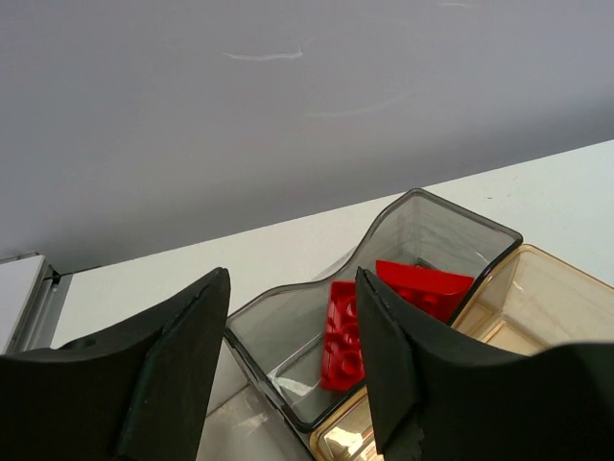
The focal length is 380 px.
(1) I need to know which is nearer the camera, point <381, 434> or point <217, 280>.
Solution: point <381, 434>
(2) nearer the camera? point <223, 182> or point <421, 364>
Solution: point <421, 364>
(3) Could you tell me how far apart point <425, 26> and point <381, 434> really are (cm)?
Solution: 30.0 cm
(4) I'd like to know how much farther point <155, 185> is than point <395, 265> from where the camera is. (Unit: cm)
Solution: 9.1 cm
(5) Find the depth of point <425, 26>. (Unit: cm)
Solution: 29.3 cm
